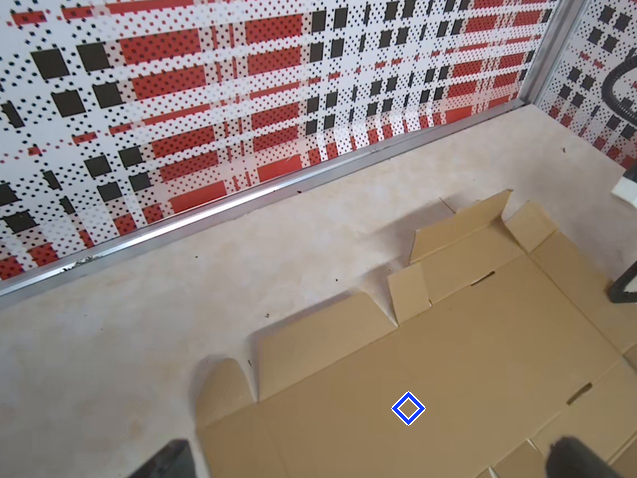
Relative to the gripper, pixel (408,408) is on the right.
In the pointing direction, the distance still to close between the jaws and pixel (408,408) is 19 cm.
